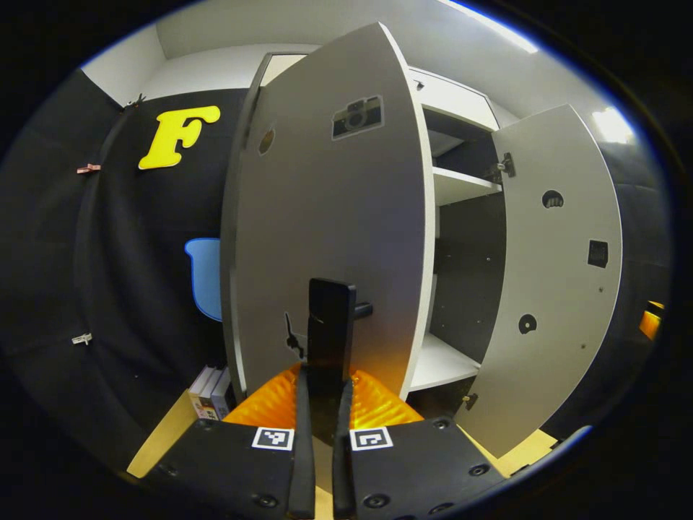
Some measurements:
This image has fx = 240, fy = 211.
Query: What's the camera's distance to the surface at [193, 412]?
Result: 48.6 cm
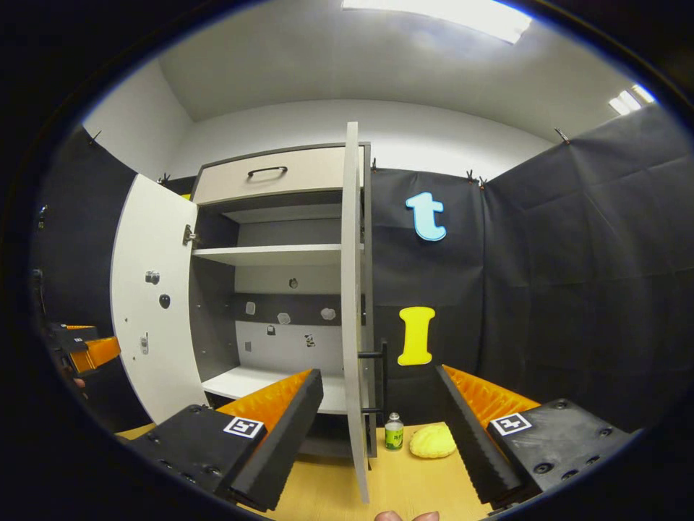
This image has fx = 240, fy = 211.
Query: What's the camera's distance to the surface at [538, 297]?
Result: 62.7 cm
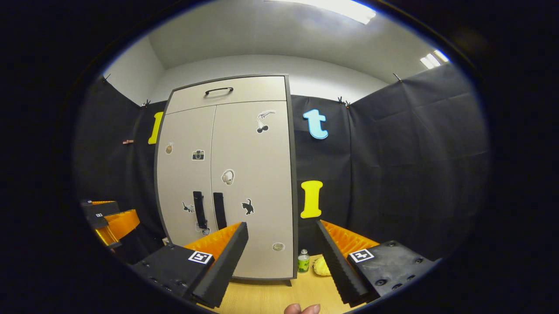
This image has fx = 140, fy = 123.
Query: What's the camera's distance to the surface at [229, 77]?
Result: 49.7 cm
